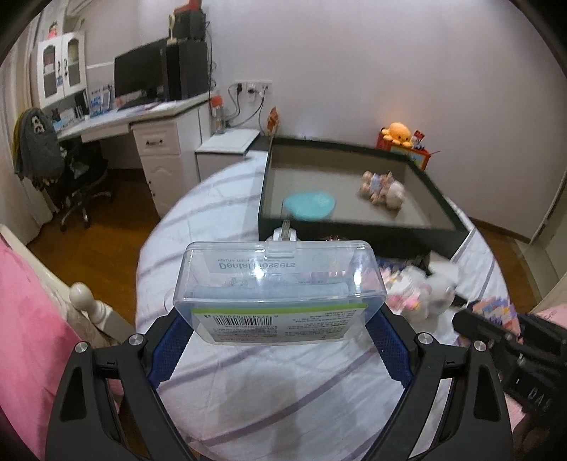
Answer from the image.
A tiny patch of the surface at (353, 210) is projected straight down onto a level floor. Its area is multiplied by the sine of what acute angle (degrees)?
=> ~90 degrees.
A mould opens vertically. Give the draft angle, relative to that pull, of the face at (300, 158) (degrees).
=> ~14 degrees.
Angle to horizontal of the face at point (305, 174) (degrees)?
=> ~2 degrees.
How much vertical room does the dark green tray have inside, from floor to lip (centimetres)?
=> ~5.0 cm.
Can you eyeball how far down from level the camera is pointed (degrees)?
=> ~43 degrees.
